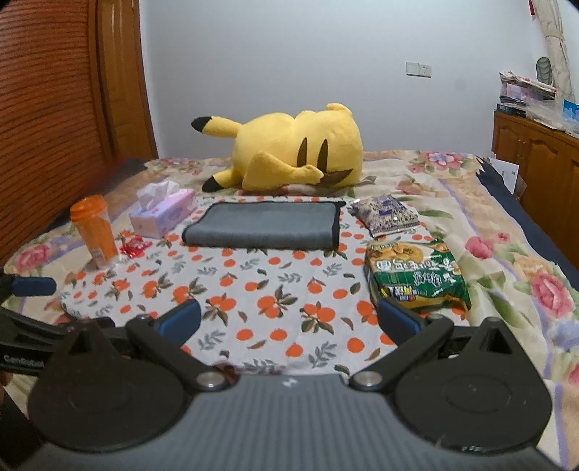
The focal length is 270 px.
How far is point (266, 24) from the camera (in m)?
1.353
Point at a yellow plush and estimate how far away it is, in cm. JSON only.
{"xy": [312, 148], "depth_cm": 70.0}
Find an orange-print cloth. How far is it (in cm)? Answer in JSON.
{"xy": [292, 313], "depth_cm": 34.6}
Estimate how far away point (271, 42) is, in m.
1.422
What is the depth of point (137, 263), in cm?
46.3
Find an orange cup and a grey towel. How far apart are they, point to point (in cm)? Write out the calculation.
Orange cup: pixel (89, 213), depth ~ 38.5 cm
Grey towel: pixel (262, 224), depth ~ 53.5 cm
Offset in the image plane ~ 31.0 cm
Depth offset = 53.5 - 38.5 = 15.0 cm
Straight-line distance = sqrt(offset in the image plane**2 + depth offset**2) = sqrt(31.0**2 + 15.0**2) = 34.4 cm
